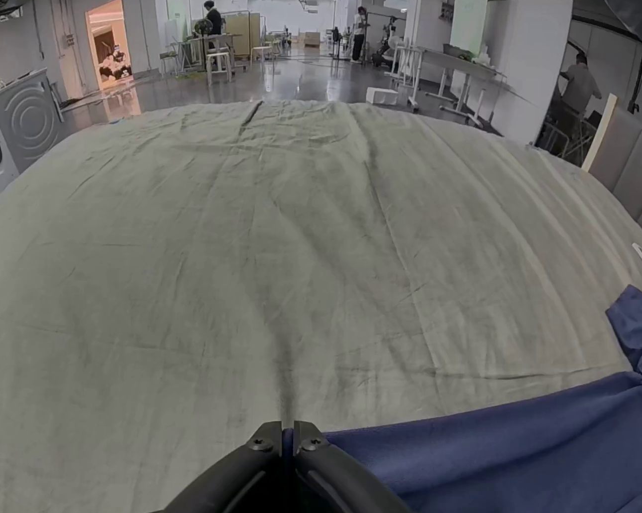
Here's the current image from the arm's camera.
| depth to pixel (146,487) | 0.11 m |
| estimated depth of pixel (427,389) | 0.18 m |
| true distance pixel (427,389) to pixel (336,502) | 0.15 m |
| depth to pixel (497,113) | 2.68 m |
